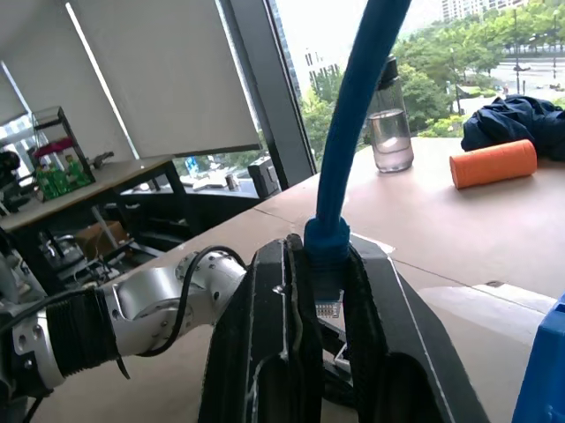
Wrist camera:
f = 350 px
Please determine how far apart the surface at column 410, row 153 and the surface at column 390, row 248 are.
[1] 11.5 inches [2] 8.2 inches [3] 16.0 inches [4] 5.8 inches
[1]
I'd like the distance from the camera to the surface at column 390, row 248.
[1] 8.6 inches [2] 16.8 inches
[2]
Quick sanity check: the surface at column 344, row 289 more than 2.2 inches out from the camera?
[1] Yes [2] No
[1]
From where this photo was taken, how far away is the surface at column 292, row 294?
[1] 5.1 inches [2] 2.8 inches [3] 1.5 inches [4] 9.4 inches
[2]
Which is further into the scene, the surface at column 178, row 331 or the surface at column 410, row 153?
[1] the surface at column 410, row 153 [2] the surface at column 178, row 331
[1]
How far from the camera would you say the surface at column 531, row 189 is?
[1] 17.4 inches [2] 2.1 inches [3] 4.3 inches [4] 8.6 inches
[1]
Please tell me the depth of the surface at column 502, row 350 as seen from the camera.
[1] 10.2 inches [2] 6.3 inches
[1]
